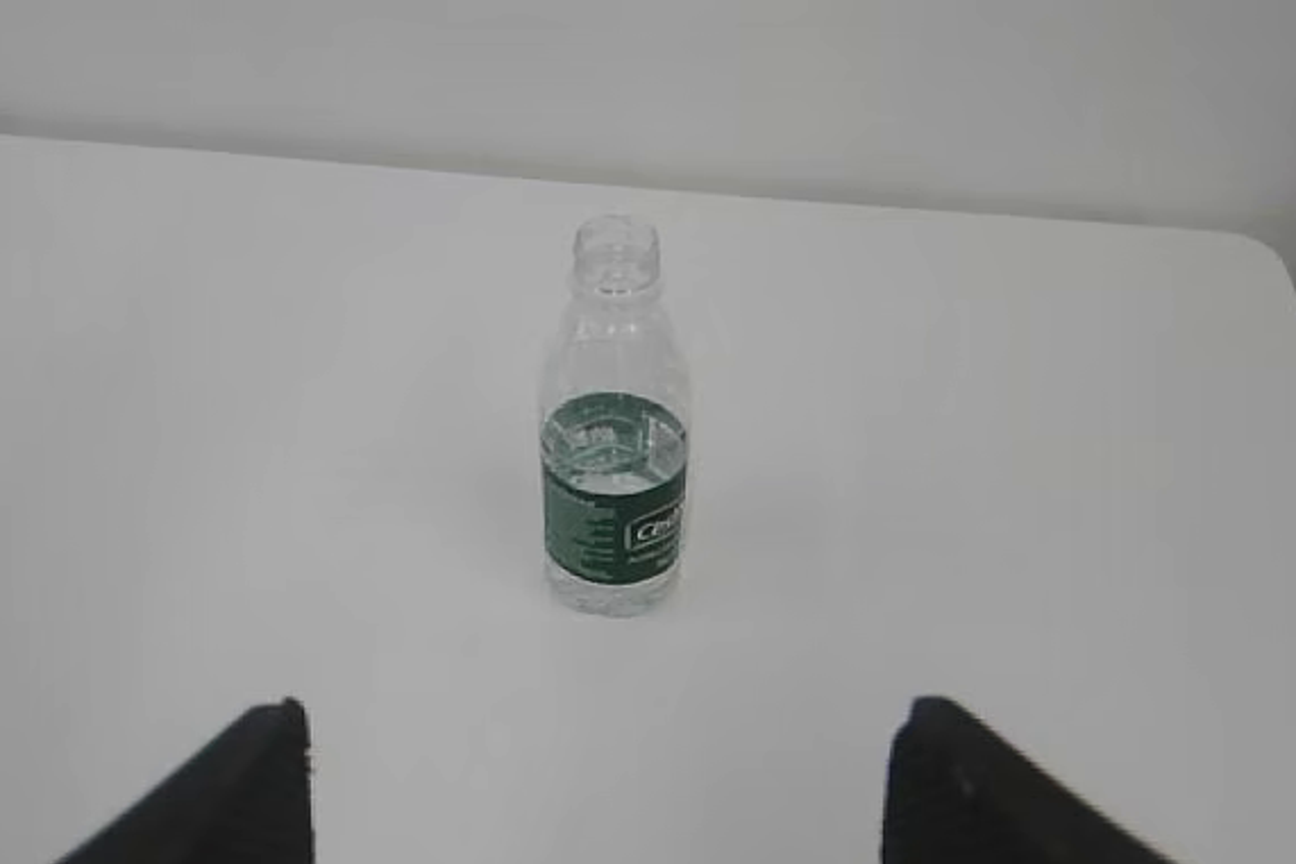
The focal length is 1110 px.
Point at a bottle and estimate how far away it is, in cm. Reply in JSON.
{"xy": [618, 379], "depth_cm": 39.5}
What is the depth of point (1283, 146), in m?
0.660
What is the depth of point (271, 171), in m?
0.718
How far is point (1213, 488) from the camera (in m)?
0.513
